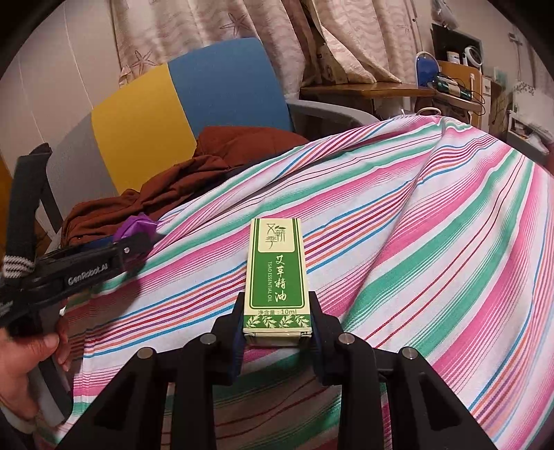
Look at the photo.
The scene depth at the point at (220, 160) is 26.6 centimeters.
The point at (119, 249) sits 13.4 centimeters from the camera.
The actual distance between the point at (220, 160) and the point at (119, 249) is close to 18.2 centimeters.
Of the point at (398, 153) and the point at (315, 341), the one farther from the camera is the point at (398, 153).
Going straight from the point at (398, 313) to the point at (315, 341) covers 5.4 centimeters.
